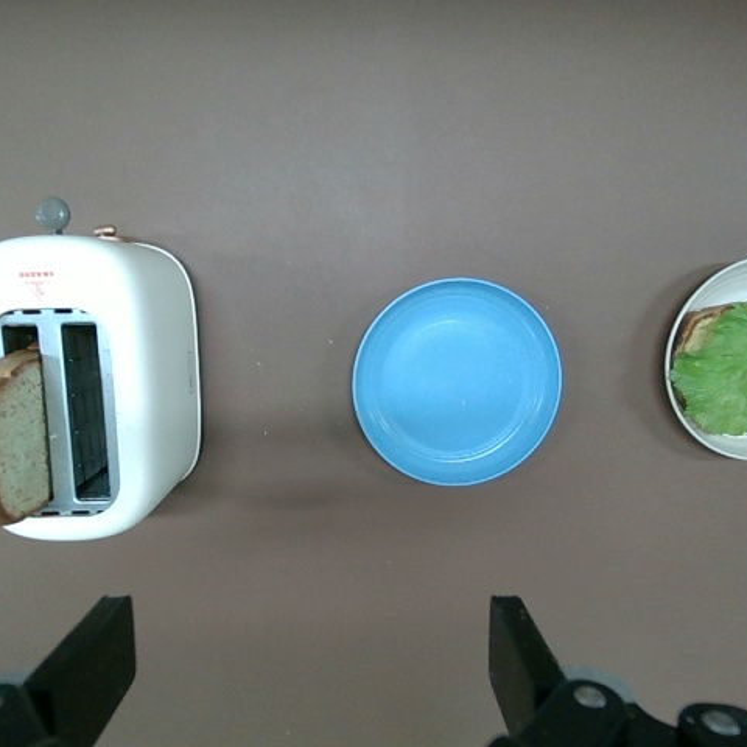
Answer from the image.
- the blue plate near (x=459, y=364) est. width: 19.7 cm.
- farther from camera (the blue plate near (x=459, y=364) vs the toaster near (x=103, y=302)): The blue plate.
